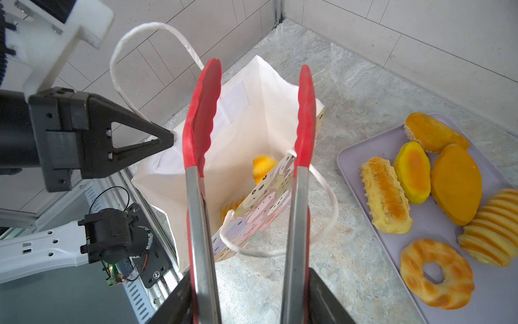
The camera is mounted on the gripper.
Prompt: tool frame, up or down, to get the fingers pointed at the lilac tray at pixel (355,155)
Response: down

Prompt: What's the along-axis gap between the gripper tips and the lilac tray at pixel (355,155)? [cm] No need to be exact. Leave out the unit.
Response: 34

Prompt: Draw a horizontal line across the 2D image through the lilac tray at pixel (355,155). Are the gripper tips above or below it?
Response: below

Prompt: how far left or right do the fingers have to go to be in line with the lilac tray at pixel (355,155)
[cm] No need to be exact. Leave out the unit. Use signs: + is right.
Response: +25

